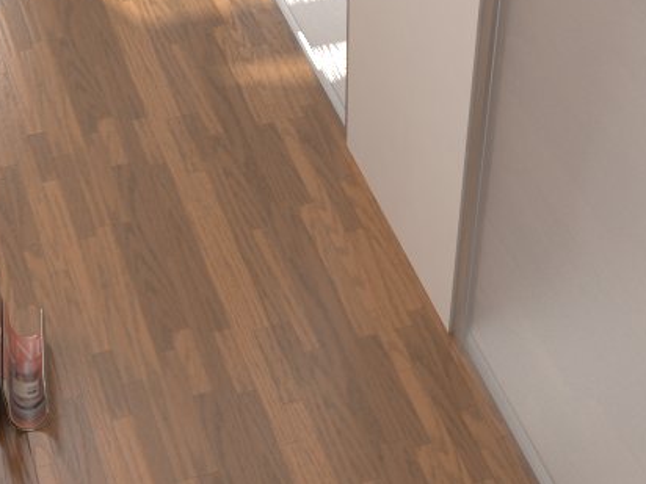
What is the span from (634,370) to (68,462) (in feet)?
4.08

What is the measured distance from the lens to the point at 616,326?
7.66 feet

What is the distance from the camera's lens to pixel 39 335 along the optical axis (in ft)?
10.3

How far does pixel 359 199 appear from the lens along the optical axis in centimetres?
351

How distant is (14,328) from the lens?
3.19m

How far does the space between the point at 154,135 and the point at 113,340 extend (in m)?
0.72

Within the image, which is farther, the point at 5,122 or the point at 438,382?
the point at 5,122

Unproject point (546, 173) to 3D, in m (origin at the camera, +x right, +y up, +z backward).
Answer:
(0.40, 0.12, -2.48)

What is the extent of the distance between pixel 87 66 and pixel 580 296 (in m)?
1.91

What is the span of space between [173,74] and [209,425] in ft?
4.07

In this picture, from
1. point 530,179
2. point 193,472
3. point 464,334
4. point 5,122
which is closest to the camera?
point 530,179

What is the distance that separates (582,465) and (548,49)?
81 cm

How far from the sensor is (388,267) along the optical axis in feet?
10.9

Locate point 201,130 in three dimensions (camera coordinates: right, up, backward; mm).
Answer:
(-319, 294, -3698)

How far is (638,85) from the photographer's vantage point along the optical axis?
2066 mm

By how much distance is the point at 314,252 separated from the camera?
133 inches

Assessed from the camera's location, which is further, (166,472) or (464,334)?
(464,334)

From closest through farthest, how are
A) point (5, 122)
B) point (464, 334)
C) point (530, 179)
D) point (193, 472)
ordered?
point (530, 179) < point (193, 472) < point (464, 334) < point (5, 122)

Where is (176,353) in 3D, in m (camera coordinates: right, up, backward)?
(-0.33, -0.25, -3.14)

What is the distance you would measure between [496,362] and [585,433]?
0.42 meters

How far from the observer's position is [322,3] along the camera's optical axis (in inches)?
144

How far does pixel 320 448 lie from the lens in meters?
2.95

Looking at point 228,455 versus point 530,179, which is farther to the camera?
point 228,455
